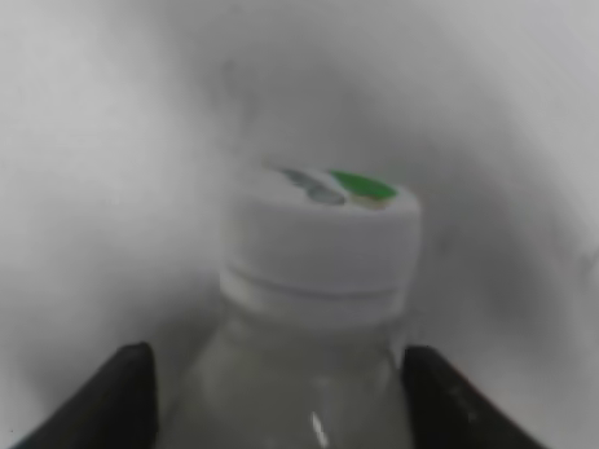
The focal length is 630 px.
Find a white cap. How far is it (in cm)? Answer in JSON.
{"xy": [320, 242], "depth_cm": 12.1}
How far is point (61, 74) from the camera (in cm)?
12.3
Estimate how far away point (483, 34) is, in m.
0.126
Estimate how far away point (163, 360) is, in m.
0.141
